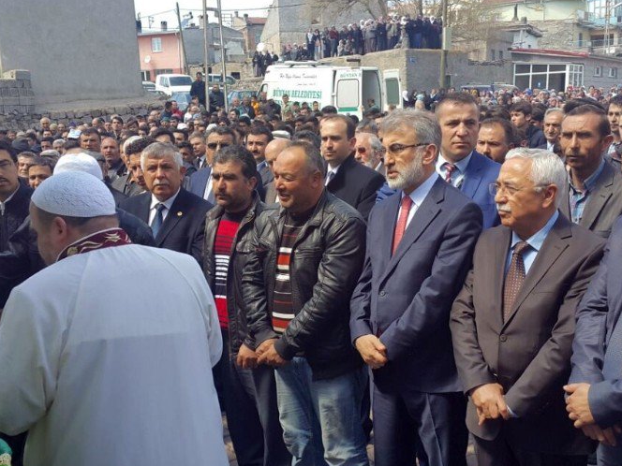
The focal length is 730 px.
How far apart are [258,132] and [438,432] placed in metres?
4.59

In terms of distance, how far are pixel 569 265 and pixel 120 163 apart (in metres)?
6.85

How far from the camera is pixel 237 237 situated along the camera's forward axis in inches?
167

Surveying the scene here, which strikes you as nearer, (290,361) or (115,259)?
(115,259)

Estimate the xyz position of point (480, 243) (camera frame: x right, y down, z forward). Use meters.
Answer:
(0.80, 0.05, 3.43)

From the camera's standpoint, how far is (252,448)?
176 inches

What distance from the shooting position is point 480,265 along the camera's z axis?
3.36m

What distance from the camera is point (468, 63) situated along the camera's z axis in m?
33.6

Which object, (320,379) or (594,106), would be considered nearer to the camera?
(320,379)

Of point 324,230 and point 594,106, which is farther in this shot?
point 594,106

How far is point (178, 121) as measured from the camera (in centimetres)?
1805

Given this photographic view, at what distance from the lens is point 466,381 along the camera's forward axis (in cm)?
323

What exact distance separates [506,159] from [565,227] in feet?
1.36

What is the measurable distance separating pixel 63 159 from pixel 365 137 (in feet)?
8.38

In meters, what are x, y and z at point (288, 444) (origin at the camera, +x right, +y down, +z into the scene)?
(-0.12, 1.15, 3.96)

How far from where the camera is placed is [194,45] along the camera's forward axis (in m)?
58.5

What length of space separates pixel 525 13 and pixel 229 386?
69947 millimetres

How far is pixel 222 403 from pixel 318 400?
139cm

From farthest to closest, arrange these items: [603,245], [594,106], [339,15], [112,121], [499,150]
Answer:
[339,15]
[112,121]
[499,150]
[594,106]
[603,245]

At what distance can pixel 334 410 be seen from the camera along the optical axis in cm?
377

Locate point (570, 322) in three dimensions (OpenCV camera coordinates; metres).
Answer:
(1.10, 0.38, 3.07)

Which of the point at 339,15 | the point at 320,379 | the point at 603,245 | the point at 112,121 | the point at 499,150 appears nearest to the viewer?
the point at 603,245

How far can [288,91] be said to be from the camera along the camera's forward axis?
64.0ft
